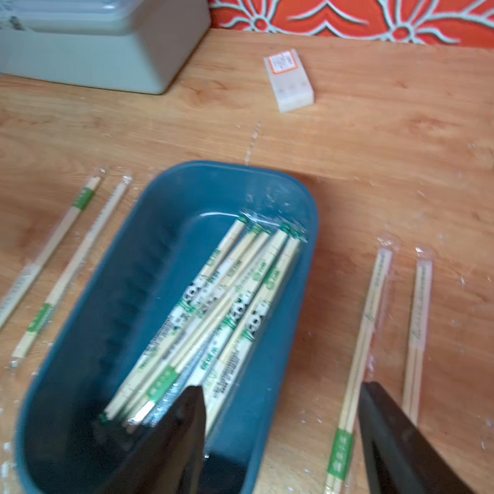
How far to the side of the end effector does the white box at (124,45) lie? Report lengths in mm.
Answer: 207 millimetres to the left
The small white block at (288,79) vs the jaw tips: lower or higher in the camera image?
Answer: higher
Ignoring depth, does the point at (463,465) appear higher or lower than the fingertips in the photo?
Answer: lower
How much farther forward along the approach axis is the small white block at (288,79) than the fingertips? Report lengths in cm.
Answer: ~36.8 centimetres
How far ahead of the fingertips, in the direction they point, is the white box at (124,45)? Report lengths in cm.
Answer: ~35.7 centimetres
